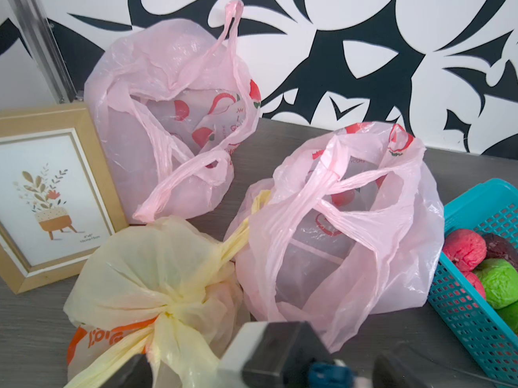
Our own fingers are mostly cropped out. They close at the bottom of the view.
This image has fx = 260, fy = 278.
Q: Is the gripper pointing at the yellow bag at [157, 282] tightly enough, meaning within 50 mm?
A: No
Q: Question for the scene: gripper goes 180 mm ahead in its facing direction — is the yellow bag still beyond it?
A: No
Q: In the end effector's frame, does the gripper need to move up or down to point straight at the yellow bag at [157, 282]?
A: Down
